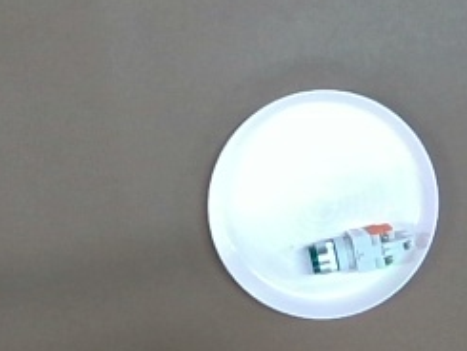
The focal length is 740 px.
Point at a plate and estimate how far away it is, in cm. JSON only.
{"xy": [323, 165], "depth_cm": 60.2}
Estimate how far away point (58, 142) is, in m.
0.61
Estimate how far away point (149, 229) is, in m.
0.62
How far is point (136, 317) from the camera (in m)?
0.63
